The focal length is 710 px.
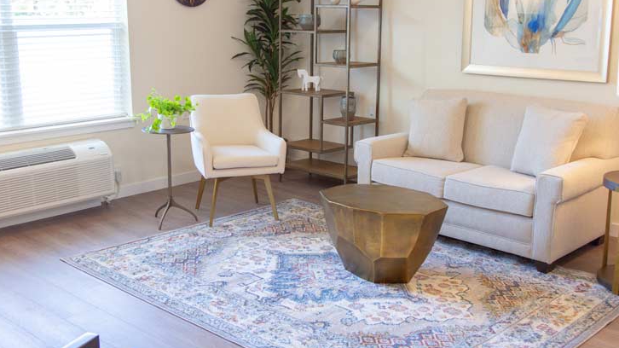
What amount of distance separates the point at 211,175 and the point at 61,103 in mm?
1360

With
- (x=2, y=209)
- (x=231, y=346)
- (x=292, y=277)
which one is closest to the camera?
(x=231, y=346)

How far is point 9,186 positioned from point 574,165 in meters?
3.57

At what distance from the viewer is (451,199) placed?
172 inches

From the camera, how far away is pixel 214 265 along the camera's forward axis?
4108mm

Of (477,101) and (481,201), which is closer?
(481,201)

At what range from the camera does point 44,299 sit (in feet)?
12.0

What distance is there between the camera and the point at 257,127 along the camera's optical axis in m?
5.32

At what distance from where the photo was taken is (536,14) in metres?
4.80

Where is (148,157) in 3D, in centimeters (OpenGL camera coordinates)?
(-132, 14, -579)

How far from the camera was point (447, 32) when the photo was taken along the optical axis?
5.31 meters

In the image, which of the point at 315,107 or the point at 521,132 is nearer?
the point at 521,132

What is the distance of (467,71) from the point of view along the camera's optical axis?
5230 millimetres

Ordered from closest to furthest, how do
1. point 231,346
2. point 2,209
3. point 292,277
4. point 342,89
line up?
point 231,346 → point 292,277 → point 2,209 → point 342,89

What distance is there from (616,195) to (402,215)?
1.75 meters

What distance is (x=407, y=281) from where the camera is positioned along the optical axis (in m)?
3.84

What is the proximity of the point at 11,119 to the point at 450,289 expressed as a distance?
325cm

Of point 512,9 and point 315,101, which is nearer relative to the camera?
point 512,9

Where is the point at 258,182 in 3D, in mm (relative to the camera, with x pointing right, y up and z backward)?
(-438, -69, -6089)

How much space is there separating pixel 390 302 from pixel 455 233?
3.25 ft

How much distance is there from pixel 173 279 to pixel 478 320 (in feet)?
5.40

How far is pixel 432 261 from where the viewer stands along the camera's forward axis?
4.22m

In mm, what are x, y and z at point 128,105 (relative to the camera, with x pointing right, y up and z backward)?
(-1445, 548, -5608)
